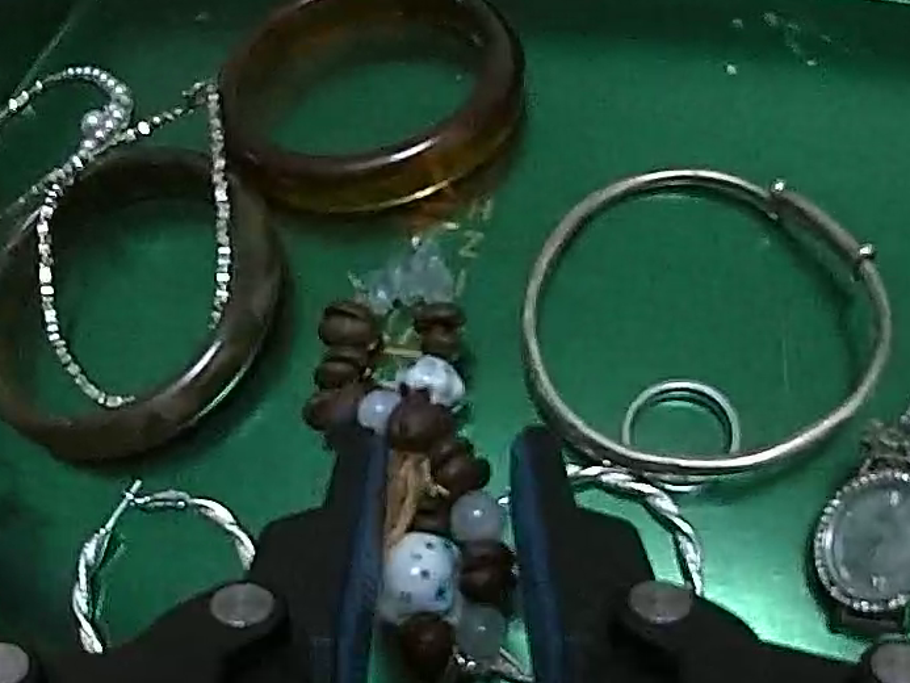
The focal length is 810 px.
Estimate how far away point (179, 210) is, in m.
0.178
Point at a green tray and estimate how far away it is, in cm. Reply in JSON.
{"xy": [885, 53], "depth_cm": 18.2}
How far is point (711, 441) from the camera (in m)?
0.132
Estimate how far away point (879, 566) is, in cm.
10.5
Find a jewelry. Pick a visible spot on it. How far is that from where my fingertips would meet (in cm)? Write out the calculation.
Where the fingertips would meet: at (454, 457), depth ≈ 12.9 cm
Jewelry: at (403, 172), depth ≈ 16.7 cm
Ahead = object depth − fingertip depth = 16.7 − 12.9 = 3.8 cm
Right of the fingertips ≈ -1.0 cm
Down from the fingertips ≈ -4.9 cm
Straight-line distance = √(ahead² + right² + down²) = √(3.8² + (-1.0)² + (-4.9)²) = 6.3 cm
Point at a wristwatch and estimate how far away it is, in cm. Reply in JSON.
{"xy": [885, 540], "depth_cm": 10.6}
